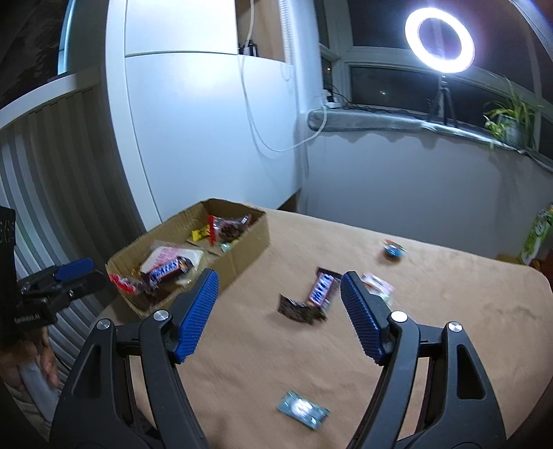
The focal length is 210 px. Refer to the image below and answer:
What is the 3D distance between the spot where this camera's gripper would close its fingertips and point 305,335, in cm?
14.7

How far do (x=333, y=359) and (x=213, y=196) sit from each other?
42.9 cm

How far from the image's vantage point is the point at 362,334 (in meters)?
0.08

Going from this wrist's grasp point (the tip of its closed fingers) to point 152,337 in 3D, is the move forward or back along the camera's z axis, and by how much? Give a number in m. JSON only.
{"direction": "back", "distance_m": 0.072}

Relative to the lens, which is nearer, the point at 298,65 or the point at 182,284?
the point at 182,284

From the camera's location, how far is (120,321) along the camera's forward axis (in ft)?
0.77

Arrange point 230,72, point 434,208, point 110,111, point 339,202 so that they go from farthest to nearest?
point 339,202, point 434,208, point 230,72, point 110,111

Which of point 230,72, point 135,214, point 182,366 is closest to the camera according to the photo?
point 182,366

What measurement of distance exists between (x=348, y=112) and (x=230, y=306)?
2.381 feet

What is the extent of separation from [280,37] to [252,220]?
729 mm

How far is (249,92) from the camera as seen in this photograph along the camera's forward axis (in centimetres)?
51.1

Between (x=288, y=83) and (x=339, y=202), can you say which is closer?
(x=288, y=83)

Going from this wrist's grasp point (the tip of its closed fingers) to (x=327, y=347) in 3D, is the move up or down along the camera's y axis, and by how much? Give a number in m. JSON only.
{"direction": "down", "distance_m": 0.113}

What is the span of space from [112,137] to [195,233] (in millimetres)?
253

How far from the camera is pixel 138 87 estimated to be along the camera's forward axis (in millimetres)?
257

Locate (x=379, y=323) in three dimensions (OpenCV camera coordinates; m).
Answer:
(0.039, 0.040, 0.068)

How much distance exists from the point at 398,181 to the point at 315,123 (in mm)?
380

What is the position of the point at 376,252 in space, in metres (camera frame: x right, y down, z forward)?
(0.171, 0.059, 0.339)

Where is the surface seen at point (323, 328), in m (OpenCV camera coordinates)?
(0.056, 0.136, 0.233)

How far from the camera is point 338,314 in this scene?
249mm

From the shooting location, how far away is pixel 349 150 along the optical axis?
2.409 feet

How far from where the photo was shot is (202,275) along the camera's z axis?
10.4 cm

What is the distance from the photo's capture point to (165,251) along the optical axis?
0.31 m

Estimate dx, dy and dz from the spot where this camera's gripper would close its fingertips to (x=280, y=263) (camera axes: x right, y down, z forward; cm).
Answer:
(0.2, 3.7, 21.4)

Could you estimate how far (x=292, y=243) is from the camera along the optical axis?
0.39 metres

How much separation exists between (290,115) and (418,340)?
0.79 metres

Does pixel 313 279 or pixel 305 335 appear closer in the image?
pixel 305 335
